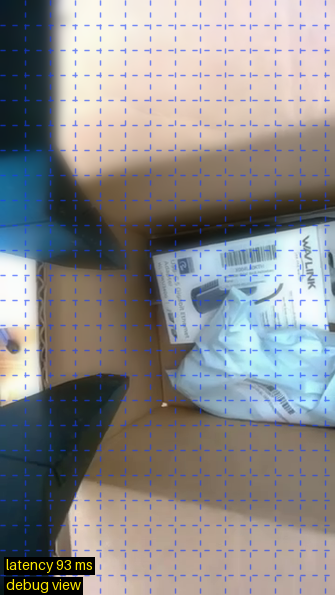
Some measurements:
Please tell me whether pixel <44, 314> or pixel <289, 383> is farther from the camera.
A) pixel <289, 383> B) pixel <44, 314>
A
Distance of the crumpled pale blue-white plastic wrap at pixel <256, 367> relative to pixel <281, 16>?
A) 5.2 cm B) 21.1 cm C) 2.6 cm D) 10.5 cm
B
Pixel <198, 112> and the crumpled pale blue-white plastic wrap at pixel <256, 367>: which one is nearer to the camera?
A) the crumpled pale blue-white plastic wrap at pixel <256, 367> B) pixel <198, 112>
B
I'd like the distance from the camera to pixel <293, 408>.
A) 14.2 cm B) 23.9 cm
B
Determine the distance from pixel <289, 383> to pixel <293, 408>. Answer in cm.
2.1 cm
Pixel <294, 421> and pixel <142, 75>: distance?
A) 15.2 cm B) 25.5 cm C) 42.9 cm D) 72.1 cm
B
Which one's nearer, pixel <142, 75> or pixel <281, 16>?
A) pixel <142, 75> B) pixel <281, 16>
B
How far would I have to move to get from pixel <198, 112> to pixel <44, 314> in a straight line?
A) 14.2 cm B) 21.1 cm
A
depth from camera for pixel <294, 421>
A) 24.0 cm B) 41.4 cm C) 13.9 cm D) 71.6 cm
A
